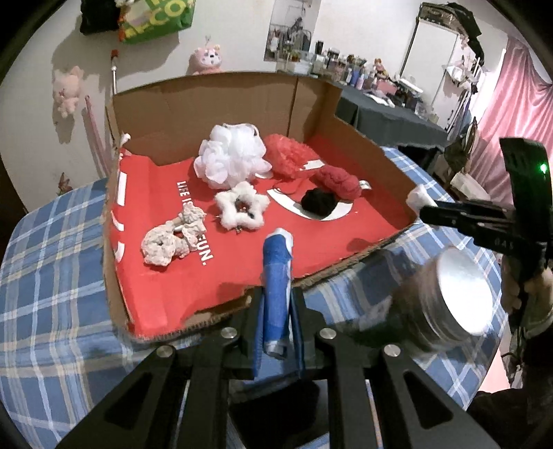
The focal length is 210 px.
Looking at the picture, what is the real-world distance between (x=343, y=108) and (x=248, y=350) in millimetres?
892

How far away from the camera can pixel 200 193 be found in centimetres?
25.9

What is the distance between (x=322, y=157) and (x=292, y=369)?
0.343 metres

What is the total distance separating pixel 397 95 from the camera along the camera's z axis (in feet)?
3.537

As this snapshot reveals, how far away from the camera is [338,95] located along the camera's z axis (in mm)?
296

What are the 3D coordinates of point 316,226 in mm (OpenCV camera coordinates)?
(48, -17, 255)

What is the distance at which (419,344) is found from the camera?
0.309 feet

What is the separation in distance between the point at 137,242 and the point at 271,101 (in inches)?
11.17

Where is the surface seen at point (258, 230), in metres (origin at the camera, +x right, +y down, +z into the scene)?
(-0.020, -0.010, 0.236)

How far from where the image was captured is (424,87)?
1092mm

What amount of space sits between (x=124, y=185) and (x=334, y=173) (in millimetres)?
279

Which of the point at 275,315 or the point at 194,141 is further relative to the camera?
the point at 194,141

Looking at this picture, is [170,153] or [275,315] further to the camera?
[170,153]

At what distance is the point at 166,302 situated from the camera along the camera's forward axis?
0.159 m

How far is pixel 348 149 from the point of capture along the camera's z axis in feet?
1.070

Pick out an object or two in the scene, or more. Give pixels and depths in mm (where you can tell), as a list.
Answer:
- open cardboard box (214, 93): 237 mm
- black ball (318, 203): 250 mm
- blue plaid tablecloth (52, 293)
- red pouf (288, 155): 277 mm
- white mesh pouf (230, 157)
- white star-shaped scrunchie (242, 211): 242 mm

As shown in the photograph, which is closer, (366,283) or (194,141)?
(366,283)

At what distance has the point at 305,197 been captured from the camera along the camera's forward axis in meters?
0.257
